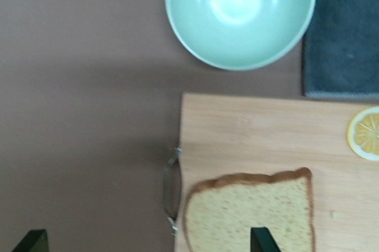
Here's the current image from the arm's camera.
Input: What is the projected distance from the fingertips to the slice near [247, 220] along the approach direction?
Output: 21.1 cm
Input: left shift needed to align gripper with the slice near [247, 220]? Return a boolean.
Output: False
